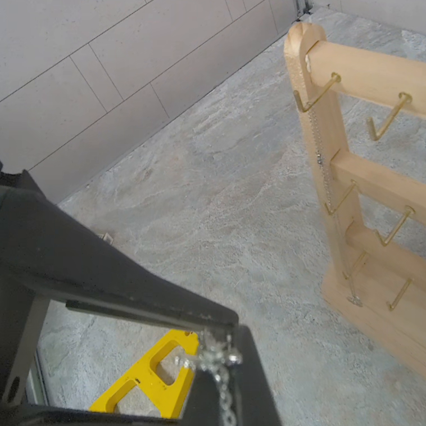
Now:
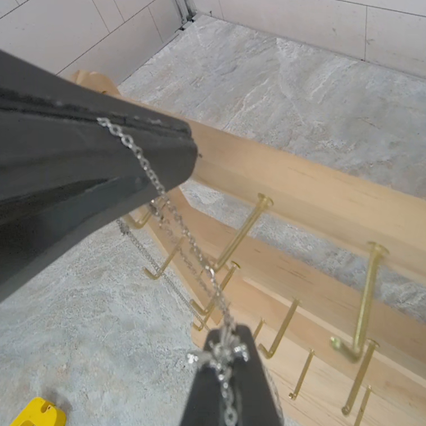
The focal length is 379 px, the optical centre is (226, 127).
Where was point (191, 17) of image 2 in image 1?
[308, 10]
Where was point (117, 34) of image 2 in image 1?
[239, 23]
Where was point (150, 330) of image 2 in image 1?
[279, 283]
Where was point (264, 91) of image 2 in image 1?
hidden
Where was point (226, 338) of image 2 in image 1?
on the gripper
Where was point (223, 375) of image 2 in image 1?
on the gripper
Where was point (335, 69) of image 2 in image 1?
out of view
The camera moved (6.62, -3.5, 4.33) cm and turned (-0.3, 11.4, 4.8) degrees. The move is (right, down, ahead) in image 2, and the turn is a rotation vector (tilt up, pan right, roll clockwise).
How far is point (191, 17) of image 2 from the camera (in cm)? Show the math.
Same point in image 1: (308, 10)
Lens distortion: small, but non-square pixels can throw off triangulation
Estimated depth ~ 83.3 cm
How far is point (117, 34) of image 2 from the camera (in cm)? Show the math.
Same point in image 1: (239, 23)
Lens distortion: small, but non-square pixels can throw off triangulation
Estimated depth ~ 74.9 cm
